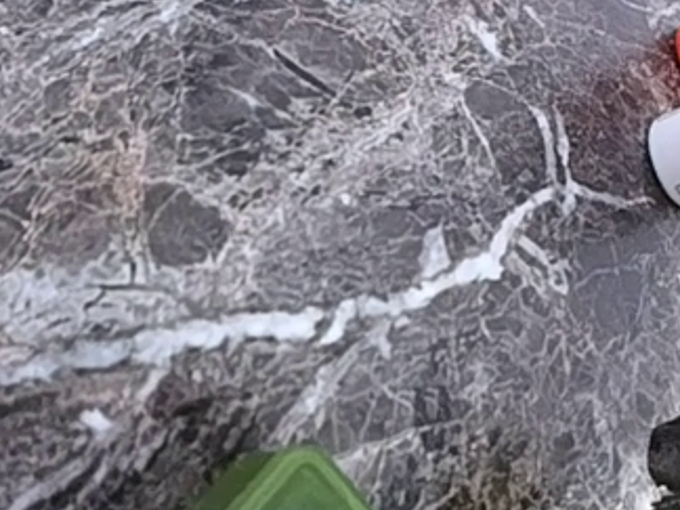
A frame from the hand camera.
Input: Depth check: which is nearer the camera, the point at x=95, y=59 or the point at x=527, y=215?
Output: point at x=95, y=59
